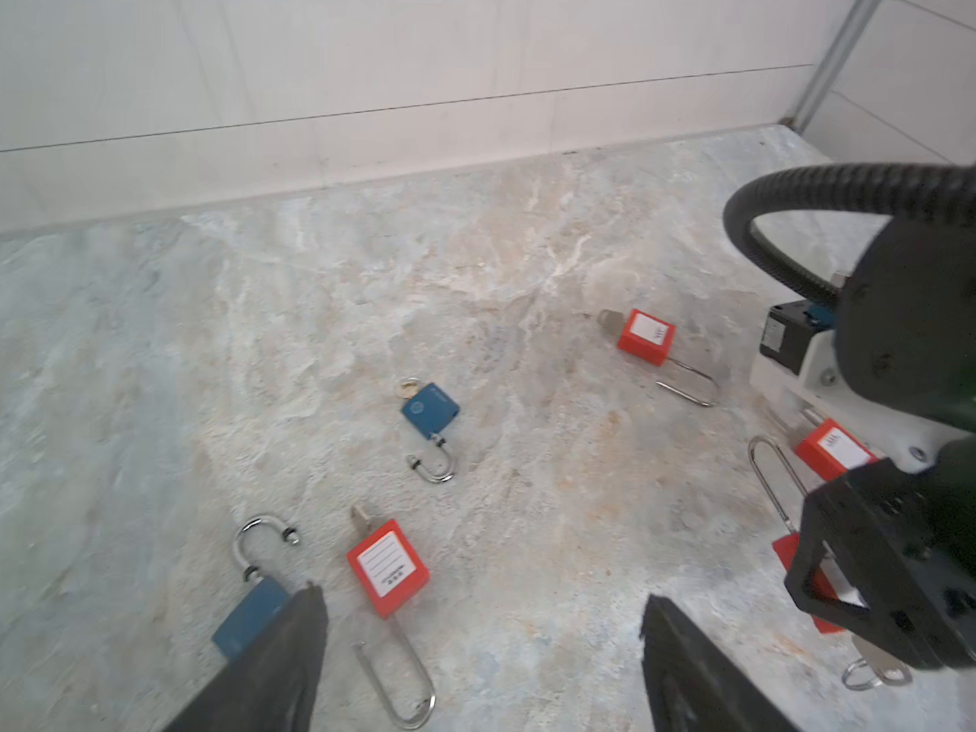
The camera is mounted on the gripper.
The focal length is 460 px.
In a pixel editor, which arrow, left or right, would you hold to drag a marker placed on the white sticker at 387,563 over to the small blue padlock at 232,634?
A) left B) right
Answer:
A) left
If the small blue padlock at 232,634 is dragged toward the white sticker at 387,563, which side of the small blue padlock at 232,634 leads, right or left?
A) left B) right
Answer:
B) right
